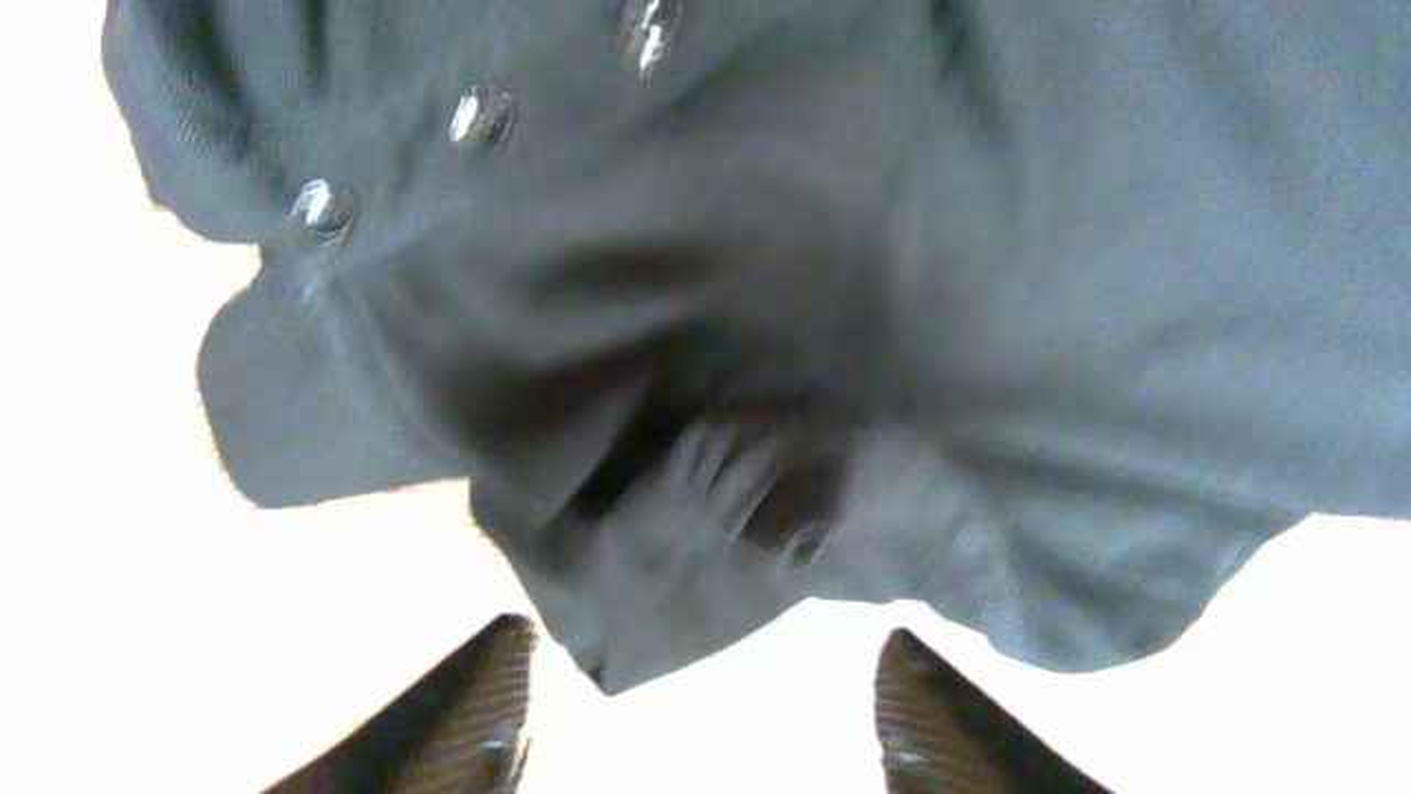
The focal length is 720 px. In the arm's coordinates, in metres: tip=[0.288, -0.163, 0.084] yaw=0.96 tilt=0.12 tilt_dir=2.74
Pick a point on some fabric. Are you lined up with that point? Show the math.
Fabric: pixel (889, 309)
Going straight down, the gripper lands at: (713, 441)
Offset right in the picture ≈ 0.038 m
Offset up in the picture ≈ 0.031 m
Picture right, in the arm's axes = (cos(yaw), sin(yaw)) = (cos(0.96), sin(0.96)) = (0.574, 0.819)
Picture up, in the arm's axes = (-sin(yaw), cos(yaw)) = (-0.819, 0.574)
Move = offset right × picture right + offset up × picture up = 0.038 × (0.574, 0.819) + 0.031 × (-0.819, 0.574) = (-0.004, 0.049) m
New position = tip + move = (0.288, -0.163) + (-0.004, 0.049) = (0.284, -0.114) m
Length of the move = √((-0.004)² + 0.049²) = 0.049 m
Lined up (within 0.02 m)? 0.049 ≥ 0.02, so no
